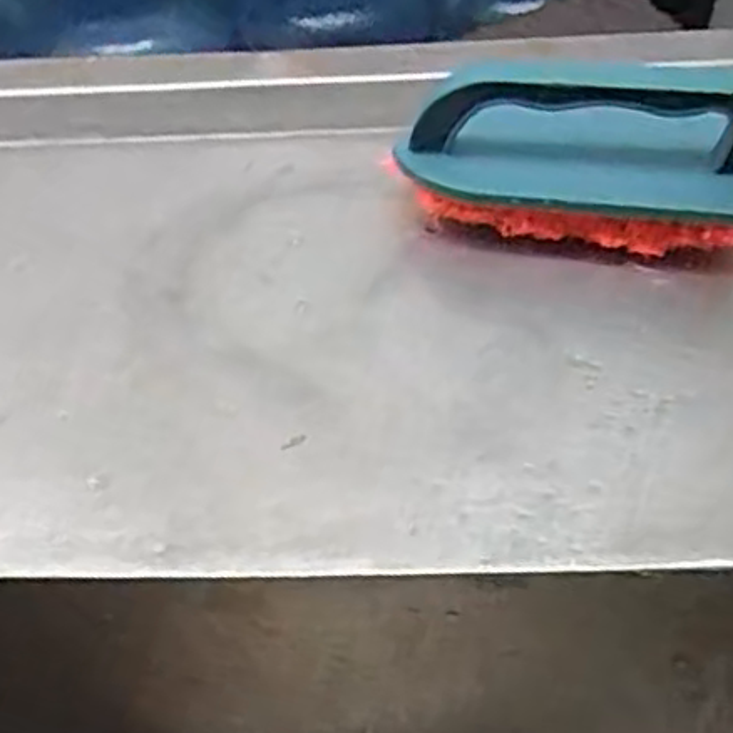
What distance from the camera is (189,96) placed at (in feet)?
1.53

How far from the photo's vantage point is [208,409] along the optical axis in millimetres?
361

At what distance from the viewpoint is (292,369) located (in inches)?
14.40

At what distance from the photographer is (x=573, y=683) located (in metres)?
0.36

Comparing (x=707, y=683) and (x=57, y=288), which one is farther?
(x=57, y=288)

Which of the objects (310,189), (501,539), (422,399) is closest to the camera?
(501,539)

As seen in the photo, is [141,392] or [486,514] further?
[141,392]

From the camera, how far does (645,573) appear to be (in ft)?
0.99

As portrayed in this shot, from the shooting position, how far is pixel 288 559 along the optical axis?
1.028 feet

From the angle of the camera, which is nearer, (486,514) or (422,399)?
(486,514)

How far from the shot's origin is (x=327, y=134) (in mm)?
458

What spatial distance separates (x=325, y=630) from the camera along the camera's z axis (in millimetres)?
338

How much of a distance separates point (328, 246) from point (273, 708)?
0.582ft

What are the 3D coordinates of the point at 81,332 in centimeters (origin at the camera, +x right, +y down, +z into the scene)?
(-10.5, -1.3, 38.5)

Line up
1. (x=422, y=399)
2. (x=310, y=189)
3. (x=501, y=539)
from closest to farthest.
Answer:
(x=501, y=539), (x=422, y=399), (x=310, y=189)

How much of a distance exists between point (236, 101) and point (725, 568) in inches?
11.49

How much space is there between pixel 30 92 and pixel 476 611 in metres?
0.31

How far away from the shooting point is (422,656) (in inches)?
13.88

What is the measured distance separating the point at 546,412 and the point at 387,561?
0.08 m

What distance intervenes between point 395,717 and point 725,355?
0.18m

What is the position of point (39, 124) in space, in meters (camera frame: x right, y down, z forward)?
(-0.146, -0.108, 0.470)

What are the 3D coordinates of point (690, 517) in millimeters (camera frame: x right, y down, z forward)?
(97, 46, 311)

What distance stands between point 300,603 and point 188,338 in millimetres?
110
